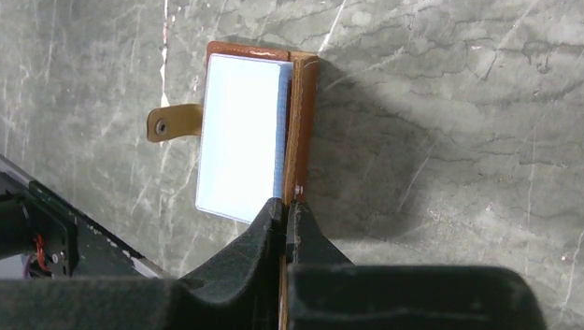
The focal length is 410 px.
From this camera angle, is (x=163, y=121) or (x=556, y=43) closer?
(x=556, y=43)

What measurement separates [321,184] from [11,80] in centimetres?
43.6

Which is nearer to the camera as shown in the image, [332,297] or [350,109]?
[332,297]

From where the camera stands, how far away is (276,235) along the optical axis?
0.11 meters

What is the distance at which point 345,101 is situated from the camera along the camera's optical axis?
0.20 m

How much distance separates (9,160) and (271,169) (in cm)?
46.7

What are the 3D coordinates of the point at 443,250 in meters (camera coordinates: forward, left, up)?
(0.183, -0.069, -0.039)

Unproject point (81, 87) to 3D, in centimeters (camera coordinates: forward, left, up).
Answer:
(36.9, 18.9, 7.0)

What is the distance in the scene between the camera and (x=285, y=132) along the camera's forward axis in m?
0.19

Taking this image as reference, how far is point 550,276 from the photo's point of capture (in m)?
0.16

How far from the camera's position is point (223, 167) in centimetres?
21.7

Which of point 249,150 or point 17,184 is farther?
point 17,184

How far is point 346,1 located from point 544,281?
15.0cm

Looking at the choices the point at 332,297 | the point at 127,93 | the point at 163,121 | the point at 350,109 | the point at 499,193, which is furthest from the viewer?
the point at 127,93

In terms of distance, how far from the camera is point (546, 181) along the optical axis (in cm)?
15.3

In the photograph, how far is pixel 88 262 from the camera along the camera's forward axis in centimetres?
41.6

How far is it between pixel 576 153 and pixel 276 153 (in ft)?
0.41

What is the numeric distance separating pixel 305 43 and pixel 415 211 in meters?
0.10

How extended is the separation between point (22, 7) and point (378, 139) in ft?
1.38

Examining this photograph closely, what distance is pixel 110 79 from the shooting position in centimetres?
33.6

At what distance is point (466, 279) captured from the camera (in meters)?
0.03

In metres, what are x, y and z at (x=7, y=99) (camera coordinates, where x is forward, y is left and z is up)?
(0.489, 0.340, 0.078)

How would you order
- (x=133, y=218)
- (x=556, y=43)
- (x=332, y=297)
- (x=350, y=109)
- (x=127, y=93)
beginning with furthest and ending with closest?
(x=133, y=218)
(x=127, y=93)
(x=350, y=109)
(x=556, y=43)
(x=332, y=297)
